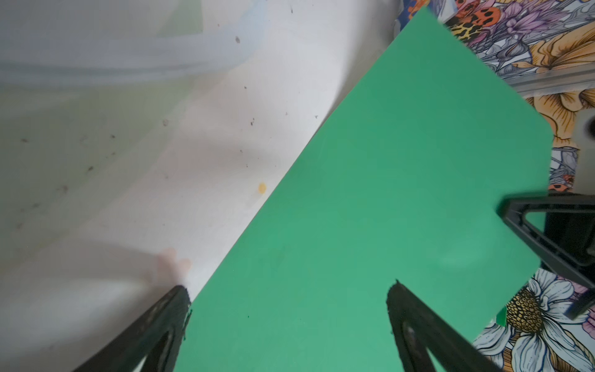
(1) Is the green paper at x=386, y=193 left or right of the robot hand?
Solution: That's right.
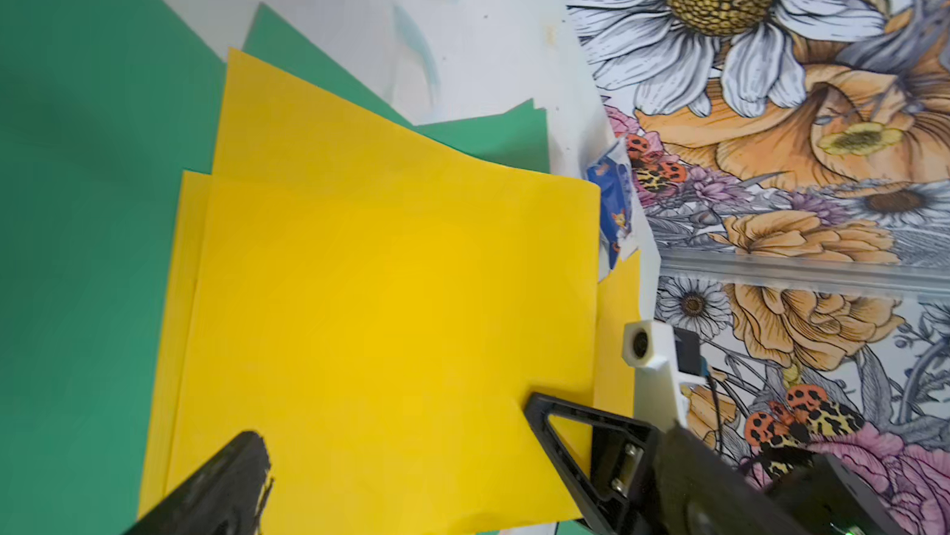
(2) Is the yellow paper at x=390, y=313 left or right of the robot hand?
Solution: That's left.
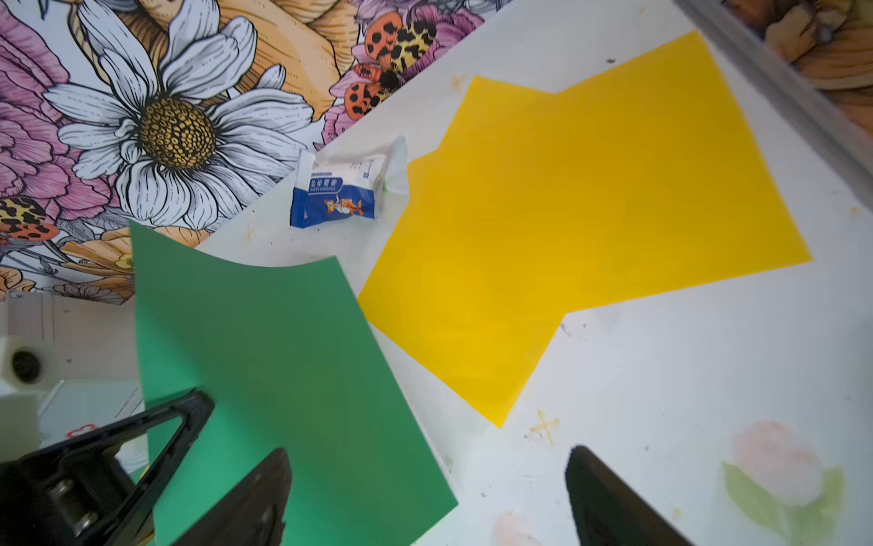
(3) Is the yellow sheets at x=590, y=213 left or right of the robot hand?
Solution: That's right.
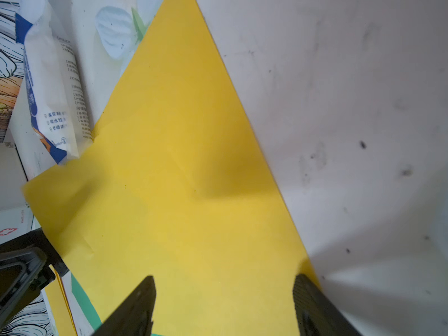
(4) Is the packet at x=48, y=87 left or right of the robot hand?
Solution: That's left.
